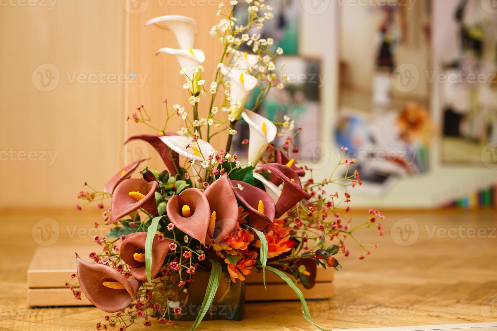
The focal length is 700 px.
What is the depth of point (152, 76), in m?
1.164
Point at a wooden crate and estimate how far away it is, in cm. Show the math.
Pixel: (65, 263)
Edges: (28, 275), (331, 287)
Span in the image = sqrt((331 - 28)^2 + (287 - 275)^2) = 303 px
Real span: about 49.0 cm
Distance = focal length * real span / span in the image = 700 * 49.0 / 303 = 113.2 cm
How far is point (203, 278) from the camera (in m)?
0.995
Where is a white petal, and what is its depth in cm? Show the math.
Pixel: (258, 135)
Edges: (255, 166), (256, 112)
Span in the image = sqrt((256 - 255)^2 + (166 - 112)^2) = 54 px
Real span: about 7.6 cm
Distance = focal length * real span / span in the image = 700 * 7.6 / 54 = 98.5 cm
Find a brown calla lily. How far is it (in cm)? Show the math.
Pixel: (221, 209)
Edges: (218, 241), (223, 174)
Span in the image = sqrt((223 - 218)^2 + (241 - 174)^2) = 67 px
Real span: about 8.7 cm
Distance = focal length * real span / span in the image = 700 * 8.7 / 67 = 90.9 cm
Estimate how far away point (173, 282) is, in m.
0.977
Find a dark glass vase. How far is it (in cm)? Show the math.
Pixel: (220, 302)
Edges: (180, 301), (244, 297)
Span in the image = sqrt((244 - 180)^2 + (301 - 297)^2) = 64 px
Real span: about 9.2 cm
Distance = focal length * real span / span in the image = 700 * 9.2 / 64 = 100.6 cm
